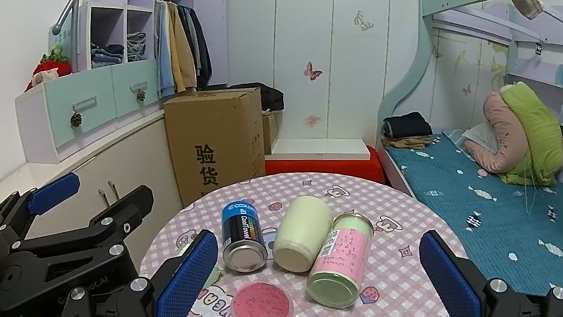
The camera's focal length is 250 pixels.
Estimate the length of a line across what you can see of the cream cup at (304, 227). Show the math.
Physical size ≈ 12.2 cm
Edges: (284, 270), (319, 198)
Size in the image = √((319 − 284)² + (270 − 198)²) = 80 px
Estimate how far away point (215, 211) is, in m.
0.489
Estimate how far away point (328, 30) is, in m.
1.568
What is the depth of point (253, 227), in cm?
35.8
